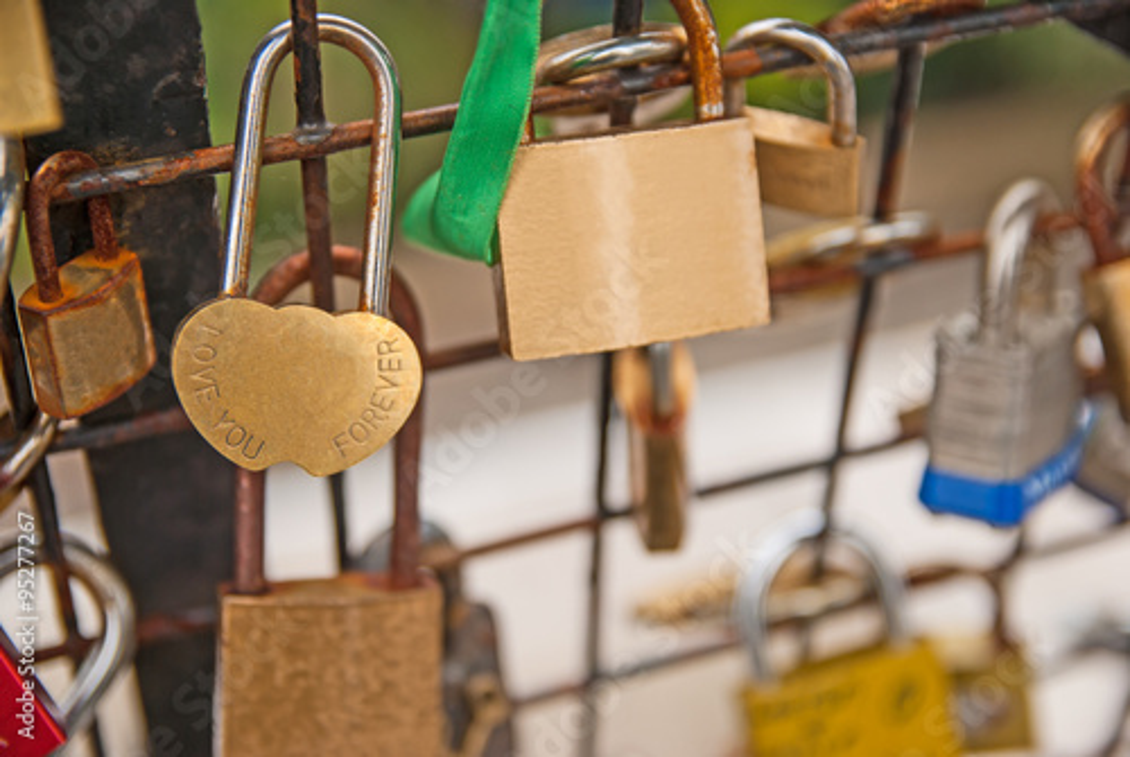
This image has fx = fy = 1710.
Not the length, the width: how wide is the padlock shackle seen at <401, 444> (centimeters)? Approx. 3.5 cm
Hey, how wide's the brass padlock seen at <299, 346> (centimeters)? Approx. 3.5 cm
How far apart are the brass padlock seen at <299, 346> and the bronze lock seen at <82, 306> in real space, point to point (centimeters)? Approx. 3.8 cm
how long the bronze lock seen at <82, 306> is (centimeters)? Approx. 4.4 cm
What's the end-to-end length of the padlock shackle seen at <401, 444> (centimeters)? Approx. 6.7 cm
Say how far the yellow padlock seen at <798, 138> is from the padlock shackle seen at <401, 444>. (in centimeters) Approx. 9.6 cm
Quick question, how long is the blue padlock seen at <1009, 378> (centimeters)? Approx. 7.3 cm
